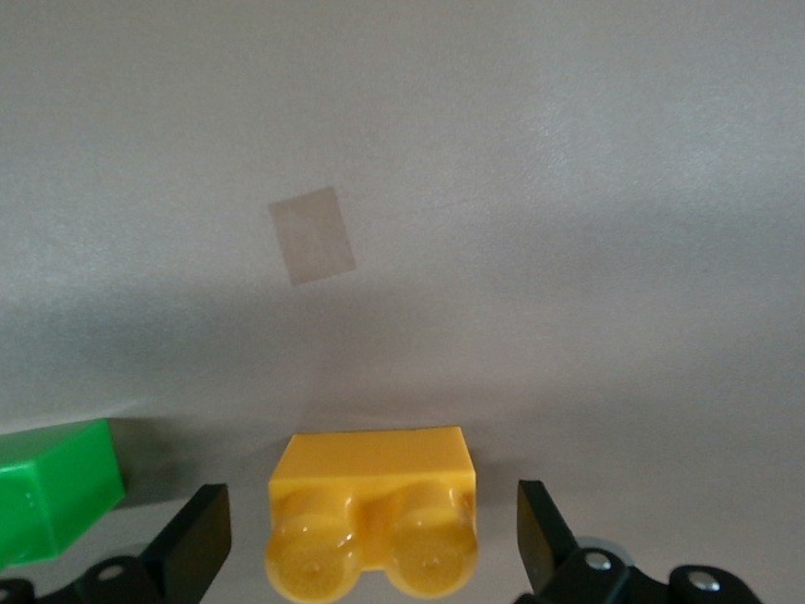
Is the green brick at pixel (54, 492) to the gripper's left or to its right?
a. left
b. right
a
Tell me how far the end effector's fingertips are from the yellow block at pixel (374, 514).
0.8 inches
